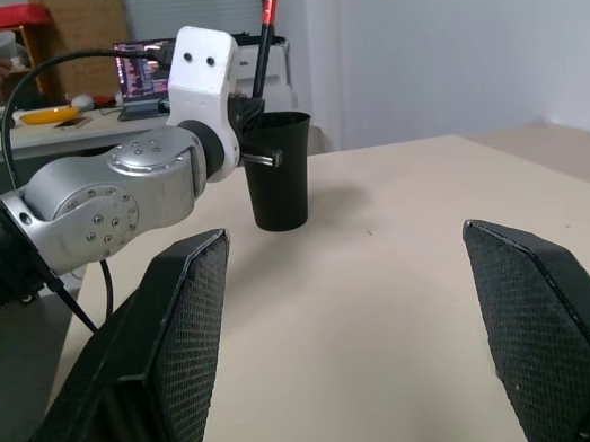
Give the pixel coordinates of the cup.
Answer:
(280, 168)

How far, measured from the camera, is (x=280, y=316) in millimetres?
334

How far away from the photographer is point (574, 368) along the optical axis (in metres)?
0.06

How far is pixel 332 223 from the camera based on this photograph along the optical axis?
479 mm

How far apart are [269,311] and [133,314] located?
282mm

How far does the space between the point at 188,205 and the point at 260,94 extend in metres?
0.17

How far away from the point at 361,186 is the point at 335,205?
0.222 ft

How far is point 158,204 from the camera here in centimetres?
28.8

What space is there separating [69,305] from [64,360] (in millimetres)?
50

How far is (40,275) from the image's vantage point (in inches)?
9.80

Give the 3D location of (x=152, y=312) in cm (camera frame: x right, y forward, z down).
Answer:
(-2.1, 6.5, 1.4)

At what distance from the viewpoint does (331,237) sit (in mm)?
448

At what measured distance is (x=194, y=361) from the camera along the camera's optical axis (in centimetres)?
7.4

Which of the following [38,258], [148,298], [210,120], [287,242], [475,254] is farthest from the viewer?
[287,242]

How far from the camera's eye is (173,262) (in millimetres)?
75

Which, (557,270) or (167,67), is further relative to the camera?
(167,67)

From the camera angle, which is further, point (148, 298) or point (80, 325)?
point (80, 325)

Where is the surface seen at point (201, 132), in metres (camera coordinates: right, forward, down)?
(-0.070, 0.329, -0.066)
